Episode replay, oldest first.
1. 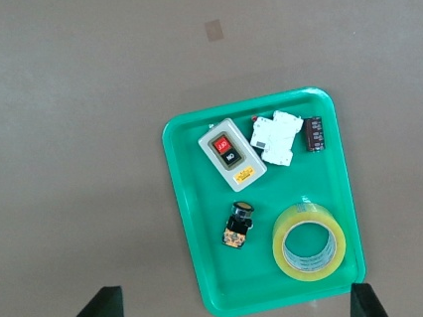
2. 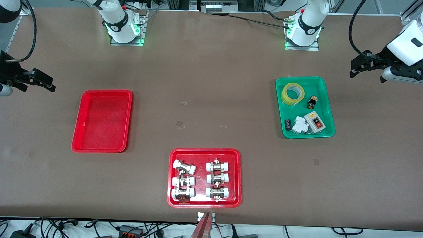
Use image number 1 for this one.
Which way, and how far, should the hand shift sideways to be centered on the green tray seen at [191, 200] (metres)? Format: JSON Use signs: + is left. {"left_m": 0.103}
